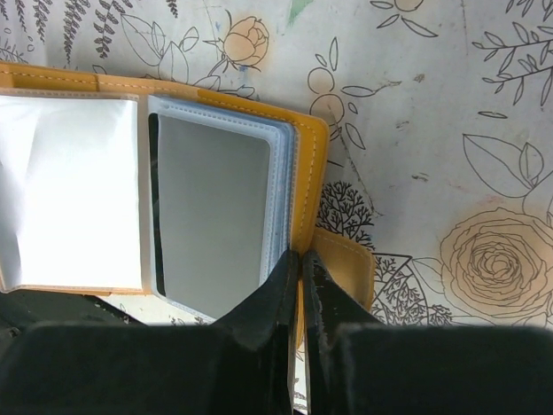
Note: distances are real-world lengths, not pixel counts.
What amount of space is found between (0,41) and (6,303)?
179 mm

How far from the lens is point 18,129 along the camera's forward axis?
0.511 ft

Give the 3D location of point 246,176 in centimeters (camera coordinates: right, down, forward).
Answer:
(-1.1, -1.1, 14.2)

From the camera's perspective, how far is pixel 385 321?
146 millimetres

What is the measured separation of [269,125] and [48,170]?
0.316 ft

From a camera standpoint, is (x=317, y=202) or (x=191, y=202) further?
(x=191, y=202)

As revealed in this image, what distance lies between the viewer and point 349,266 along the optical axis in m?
0.137

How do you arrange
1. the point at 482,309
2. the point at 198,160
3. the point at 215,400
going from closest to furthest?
the point at 215,400 → the point at 482,309 → the point at 198,160

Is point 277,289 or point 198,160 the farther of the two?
point 198,160

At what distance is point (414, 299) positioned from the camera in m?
0.137

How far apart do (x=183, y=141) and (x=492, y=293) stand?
0.406 feet

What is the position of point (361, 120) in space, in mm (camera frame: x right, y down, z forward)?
(29, -29, 128)

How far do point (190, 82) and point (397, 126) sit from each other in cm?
8.4

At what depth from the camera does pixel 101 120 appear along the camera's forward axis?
153 mm

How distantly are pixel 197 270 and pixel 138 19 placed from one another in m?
0.105

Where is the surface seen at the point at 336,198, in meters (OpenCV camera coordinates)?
(0.022, -0.003, 0.140)

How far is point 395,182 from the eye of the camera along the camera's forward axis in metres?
0.128

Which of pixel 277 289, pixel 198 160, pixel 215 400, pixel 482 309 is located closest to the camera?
pixel 215 400

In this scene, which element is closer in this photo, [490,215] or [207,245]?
[490,215]

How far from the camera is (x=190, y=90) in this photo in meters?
0.148

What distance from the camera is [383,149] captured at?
0.417 feet

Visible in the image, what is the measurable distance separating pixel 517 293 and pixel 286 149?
3.54 inches

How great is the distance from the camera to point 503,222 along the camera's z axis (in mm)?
116
